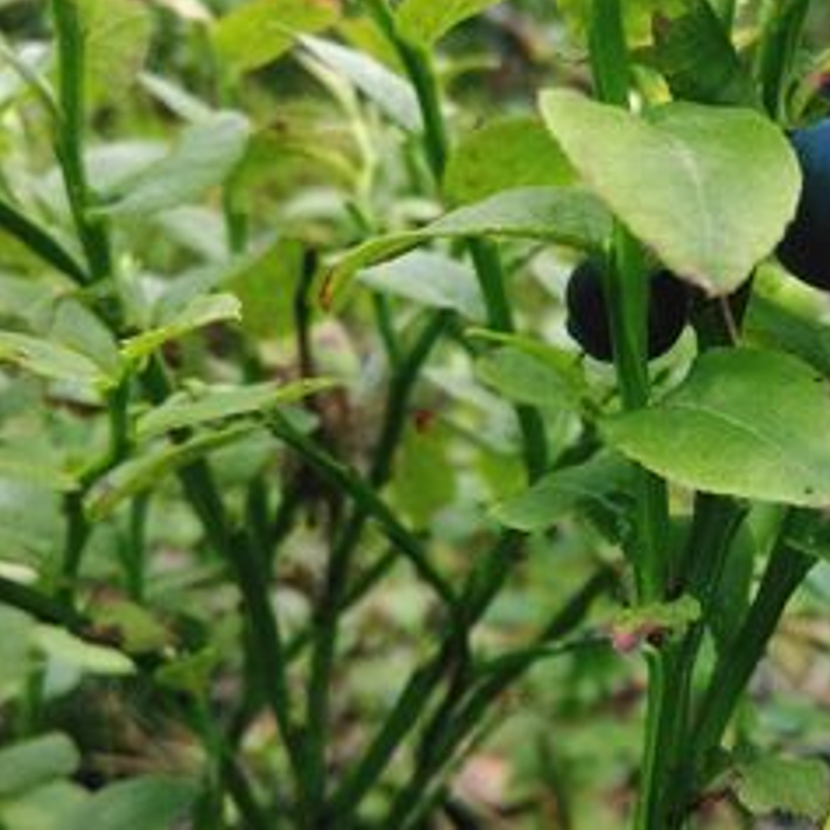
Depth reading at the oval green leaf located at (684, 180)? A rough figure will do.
Approx. 12 centimeters
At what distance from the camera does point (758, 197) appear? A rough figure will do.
Approx. 12 centimeters
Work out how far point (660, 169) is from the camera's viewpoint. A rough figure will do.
Approx. 12 centimeters
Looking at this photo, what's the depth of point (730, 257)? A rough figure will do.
Approx. 11 centimeters
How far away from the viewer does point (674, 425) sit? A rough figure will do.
Approx. 12 centimeters
